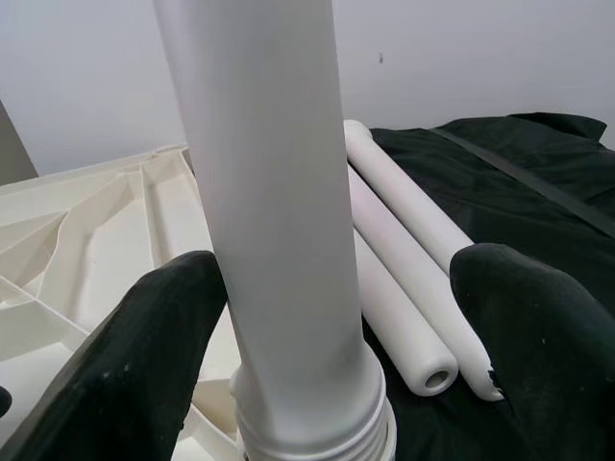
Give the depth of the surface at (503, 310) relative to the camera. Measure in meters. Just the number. 0.077
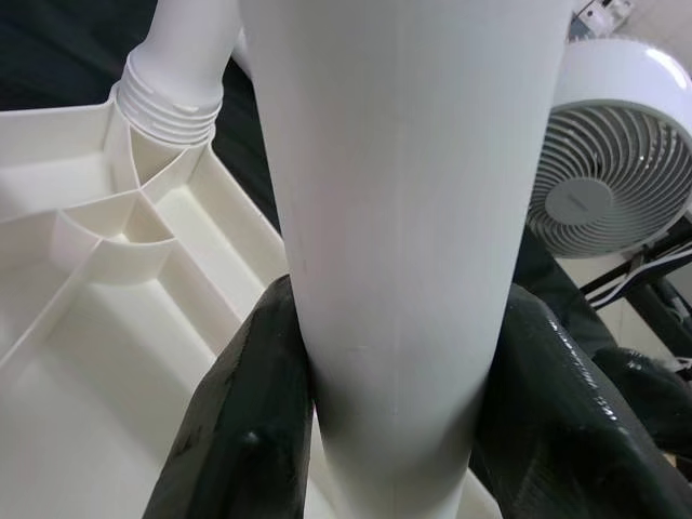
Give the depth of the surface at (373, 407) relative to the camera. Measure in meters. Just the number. 0.065
